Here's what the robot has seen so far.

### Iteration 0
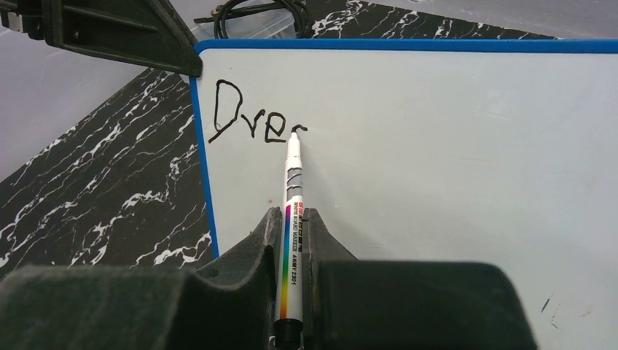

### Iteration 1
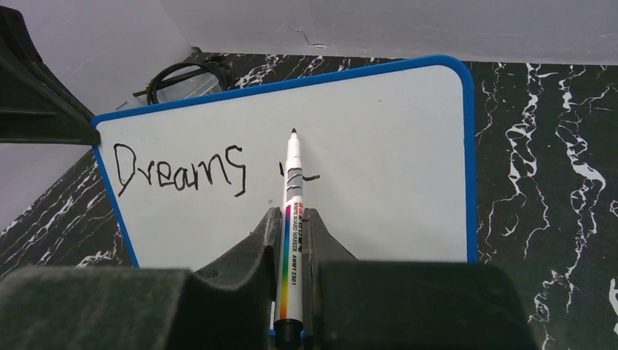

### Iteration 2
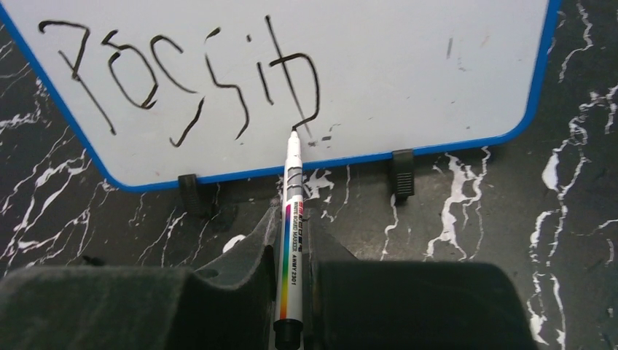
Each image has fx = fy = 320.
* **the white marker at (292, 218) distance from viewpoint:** 13.6 cm
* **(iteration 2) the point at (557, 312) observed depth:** 18.1 cm
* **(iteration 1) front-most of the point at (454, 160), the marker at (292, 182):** the marker at (292, 182)
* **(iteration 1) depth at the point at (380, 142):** 20.3 cm
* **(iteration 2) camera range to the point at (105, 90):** 19.8 cm
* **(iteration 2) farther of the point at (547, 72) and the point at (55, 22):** the point at (547, 72)
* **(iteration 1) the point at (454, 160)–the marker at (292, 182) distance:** 10.4 cm
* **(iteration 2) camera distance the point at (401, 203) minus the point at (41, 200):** -6.8 cm
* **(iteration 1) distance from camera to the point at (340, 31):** 56.0 cm
